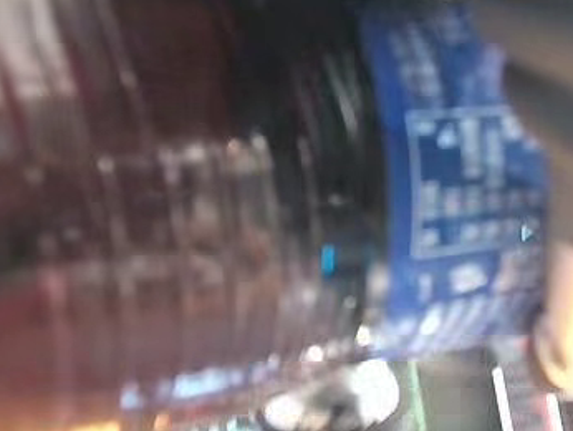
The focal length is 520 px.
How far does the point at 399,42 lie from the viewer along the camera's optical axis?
7.4 centimetres

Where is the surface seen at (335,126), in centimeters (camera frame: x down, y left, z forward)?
(-1.2, -0.6, 6.9)

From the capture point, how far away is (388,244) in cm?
7.1

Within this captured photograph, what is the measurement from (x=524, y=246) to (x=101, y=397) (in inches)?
2.40

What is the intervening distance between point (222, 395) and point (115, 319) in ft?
0.066

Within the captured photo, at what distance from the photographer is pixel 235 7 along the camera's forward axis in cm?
7.3

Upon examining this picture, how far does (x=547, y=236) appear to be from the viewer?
2.79 inches

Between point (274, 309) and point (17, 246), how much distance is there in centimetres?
2.9

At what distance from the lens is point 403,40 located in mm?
74

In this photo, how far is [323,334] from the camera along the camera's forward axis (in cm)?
7.4

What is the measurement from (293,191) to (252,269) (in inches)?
0.44

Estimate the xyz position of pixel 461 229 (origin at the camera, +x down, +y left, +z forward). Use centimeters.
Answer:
(0.2, -2.5, 7.2)

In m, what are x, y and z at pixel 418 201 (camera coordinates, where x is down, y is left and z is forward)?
(-0.002, -0.018, 0.071)

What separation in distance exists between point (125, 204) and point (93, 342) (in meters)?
0.016

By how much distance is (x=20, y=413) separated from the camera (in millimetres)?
64

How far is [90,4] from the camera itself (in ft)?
0.226

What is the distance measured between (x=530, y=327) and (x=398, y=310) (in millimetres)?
21

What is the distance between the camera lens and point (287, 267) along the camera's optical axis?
0.222 ft
